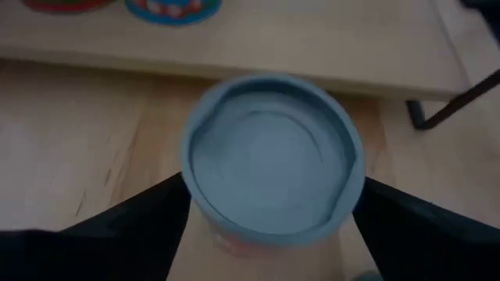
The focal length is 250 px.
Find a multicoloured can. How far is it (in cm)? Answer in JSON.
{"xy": [174, 16], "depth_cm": 15.5}
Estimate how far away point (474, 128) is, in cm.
21.0
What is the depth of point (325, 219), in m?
0.08
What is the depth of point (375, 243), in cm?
8.8
